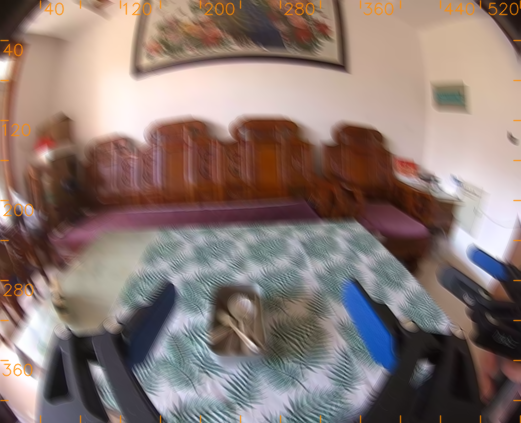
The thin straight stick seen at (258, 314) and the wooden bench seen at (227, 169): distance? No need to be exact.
As the crow flies, the thin straight stick seen at (258, 314) to the wooden bench seen at (227, 169) is 122 centimetres.

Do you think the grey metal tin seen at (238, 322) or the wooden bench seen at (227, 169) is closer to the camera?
Checking the grey metal tin seen at (238, 322) against the wooden bench seen at (227, 169), the one with less depth is the grey metal tin.

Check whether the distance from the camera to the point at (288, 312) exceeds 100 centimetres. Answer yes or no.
no

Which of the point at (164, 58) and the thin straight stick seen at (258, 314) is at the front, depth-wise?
Weighing the point at (164, 58) against the thin straight stick seen at (258, 314) for camera distance, the nearer is the thin straight stick seen at (258, 314).

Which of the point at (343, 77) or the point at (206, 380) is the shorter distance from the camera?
For the point at (343, 77) versus the point at (206, 380), closer to the camera is the point at (206, 380).

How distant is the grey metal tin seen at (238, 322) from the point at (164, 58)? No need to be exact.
The distance separating the point at (164, 58) and the grey metal tin seen at (238, 322) is roughly 187 centimetres.

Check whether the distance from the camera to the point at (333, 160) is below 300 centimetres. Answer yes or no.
yes

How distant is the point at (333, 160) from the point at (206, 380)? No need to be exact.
A straight line from the point at (206, 380) to the point at (333, 160) would be 163 centimetres long.

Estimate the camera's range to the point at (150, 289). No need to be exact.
As far as I can tell, the point at (150, 289) is 53 centimetres from the camera.

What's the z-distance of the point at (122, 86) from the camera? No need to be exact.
From where the picture was taken, the point at (122, 86) is about 125 centimetres away.

